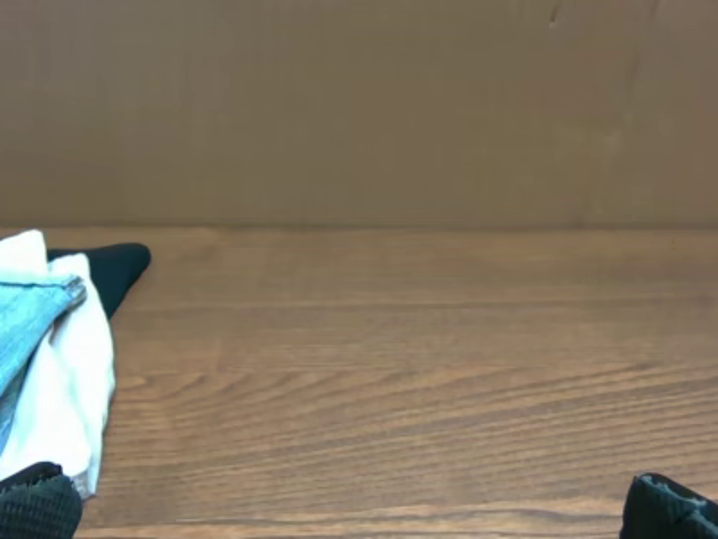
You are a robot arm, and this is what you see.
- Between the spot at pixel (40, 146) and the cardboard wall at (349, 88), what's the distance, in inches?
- 11.7 in
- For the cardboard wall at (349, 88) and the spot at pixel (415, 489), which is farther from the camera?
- the cardboard wall at (349, 88)
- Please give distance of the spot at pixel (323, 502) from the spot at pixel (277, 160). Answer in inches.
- 14.5 in
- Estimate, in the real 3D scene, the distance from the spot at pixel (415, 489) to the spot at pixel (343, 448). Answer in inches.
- 1.9 in
